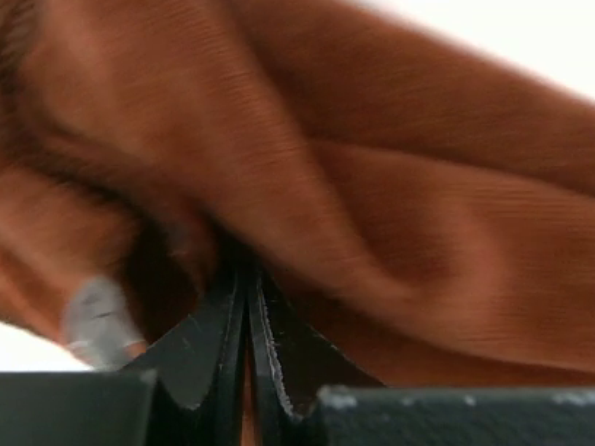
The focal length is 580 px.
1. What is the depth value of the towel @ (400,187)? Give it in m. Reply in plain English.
Looks like 0.123 m.
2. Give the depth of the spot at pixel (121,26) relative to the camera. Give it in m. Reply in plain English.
Close to 0.116 m.
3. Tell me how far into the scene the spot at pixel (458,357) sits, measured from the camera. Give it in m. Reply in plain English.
Maybe 0.130 m.
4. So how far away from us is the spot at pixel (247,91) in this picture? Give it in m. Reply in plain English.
Roughly 0.115 m from the viewpoint.
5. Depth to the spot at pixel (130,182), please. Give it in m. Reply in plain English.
Roughly 0.123 m.
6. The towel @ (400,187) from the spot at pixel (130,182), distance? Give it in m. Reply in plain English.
roughly 0.058 m
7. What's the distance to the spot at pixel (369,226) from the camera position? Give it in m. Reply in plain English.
Looks like 0.123 m.
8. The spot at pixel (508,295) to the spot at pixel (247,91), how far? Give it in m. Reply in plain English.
The distance is about 0.066 m.
